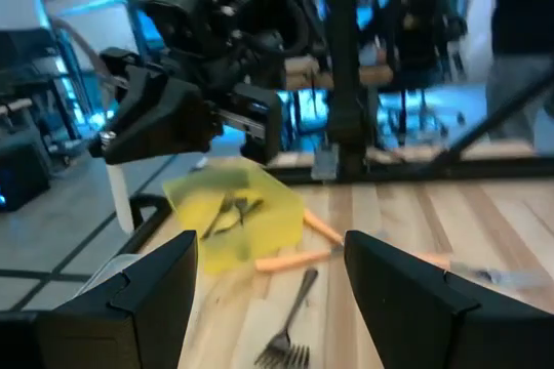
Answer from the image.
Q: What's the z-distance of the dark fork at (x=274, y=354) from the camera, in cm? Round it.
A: 36
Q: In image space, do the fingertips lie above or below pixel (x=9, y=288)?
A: above
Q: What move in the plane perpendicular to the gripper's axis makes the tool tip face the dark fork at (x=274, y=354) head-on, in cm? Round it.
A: right 3; down 23
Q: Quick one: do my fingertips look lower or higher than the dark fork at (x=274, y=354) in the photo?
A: higher
